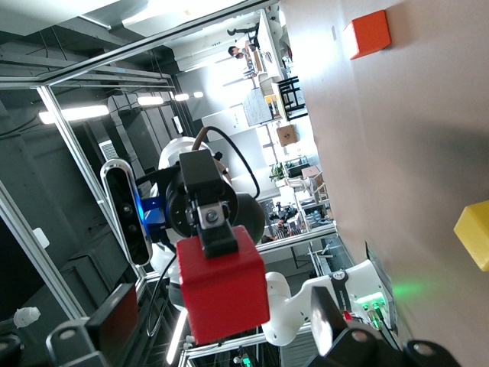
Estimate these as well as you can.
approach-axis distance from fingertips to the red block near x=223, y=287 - 1.4 inches
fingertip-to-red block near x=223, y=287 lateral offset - 0.2 inches to the left
